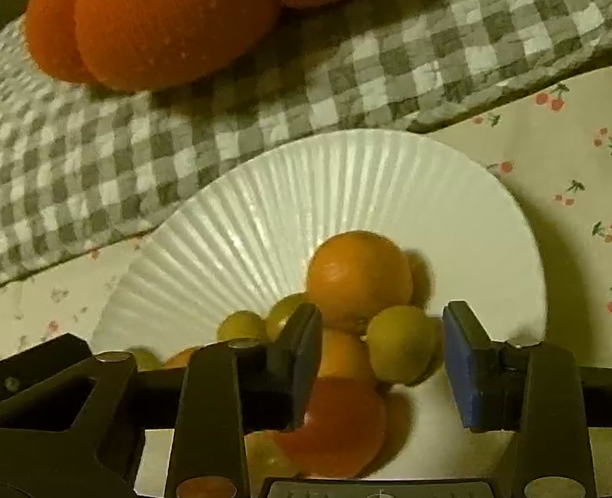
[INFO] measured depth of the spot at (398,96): 30.4 cm
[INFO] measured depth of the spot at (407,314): 21.0 cm
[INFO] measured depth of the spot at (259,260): 29.3 cm
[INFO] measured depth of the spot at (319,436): 19.0 cm
